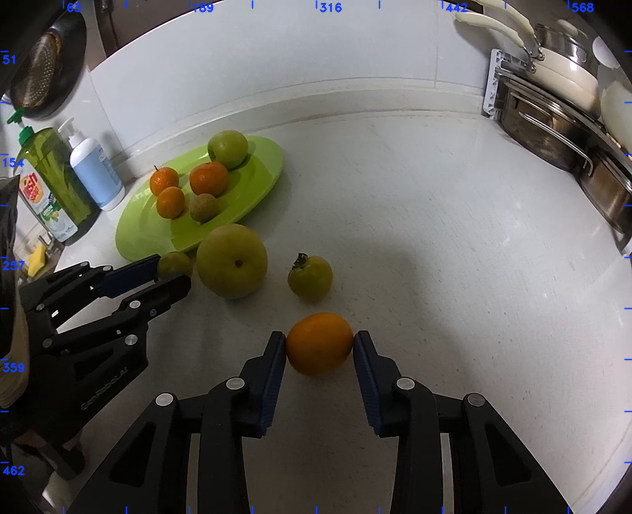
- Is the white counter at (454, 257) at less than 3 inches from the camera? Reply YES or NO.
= NO.
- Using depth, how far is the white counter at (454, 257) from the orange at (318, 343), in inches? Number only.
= 5.1
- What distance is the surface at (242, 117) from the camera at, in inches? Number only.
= 12.6
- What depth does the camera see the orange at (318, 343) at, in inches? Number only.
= 4.3
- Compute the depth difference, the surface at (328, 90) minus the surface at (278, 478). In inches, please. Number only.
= 8.5
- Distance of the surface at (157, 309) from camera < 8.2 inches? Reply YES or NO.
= YES.
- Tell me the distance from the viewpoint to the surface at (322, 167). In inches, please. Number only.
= 9.9
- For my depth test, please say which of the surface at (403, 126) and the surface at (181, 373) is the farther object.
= surface at (403, 126)
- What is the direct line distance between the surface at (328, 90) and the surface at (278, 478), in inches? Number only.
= 18.3
